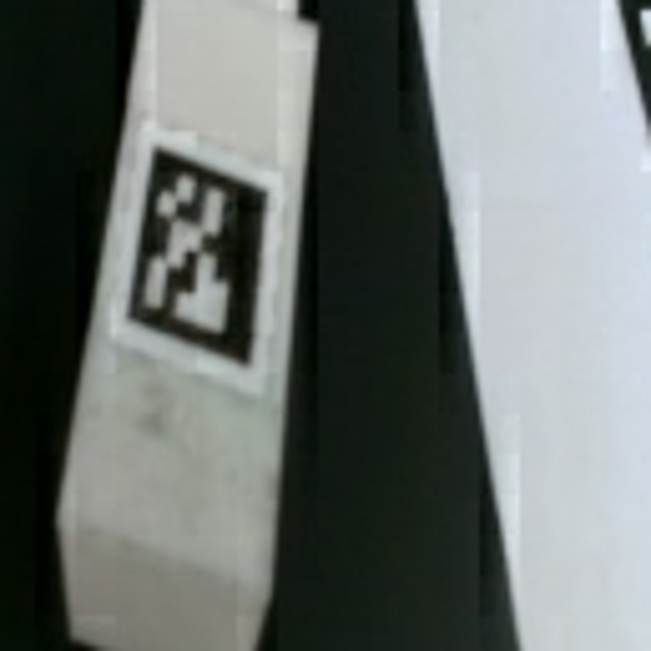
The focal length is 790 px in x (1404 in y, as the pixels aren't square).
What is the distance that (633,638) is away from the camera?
158 millimetres

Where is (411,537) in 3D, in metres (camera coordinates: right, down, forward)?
(0.016, 0.023, 0.154)

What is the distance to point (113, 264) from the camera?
0.406ft

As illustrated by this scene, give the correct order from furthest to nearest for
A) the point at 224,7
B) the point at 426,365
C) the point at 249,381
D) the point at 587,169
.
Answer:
the point at 587,169
the point at 426,365
the point at 224,7
the point at 249,381

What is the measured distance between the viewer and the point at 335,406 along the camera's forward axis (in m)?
0.158

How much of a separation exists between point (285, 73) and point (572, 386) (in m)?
0.073

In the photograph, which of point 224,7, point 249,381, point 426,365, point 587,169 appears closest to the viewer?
point 249,381

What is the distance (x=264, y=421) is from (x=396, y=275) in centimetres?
5.7

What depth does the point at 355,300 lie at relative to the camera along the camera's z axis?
0.167m

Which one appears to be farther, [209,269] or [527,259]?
[527,259]

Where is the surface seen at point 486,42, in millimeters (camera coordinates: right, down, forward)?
(38, -38, 196)

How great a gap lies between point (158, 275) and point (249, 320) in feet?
0.049

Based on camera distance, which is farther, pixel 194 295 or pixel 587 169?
pixel 587 169

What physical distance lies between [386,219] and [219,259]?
5.6cm

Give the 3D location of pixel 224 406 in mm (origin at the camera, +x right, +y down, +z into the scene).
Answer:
(-15, 7, 120)

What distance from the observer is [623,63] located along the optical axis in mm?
204

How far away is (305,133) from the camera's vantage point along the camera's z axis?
0.140 metres

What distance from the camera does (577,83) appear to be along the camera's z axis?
0.652 feet

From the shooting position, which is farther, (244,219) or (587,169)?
(587,169)

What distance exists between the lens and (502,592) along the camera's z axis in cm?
15.4

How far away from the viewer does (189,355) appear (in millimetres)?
121

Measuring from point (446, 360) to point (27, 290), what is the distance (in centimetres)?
8.5

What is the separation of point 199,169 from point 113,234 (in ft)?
0.054
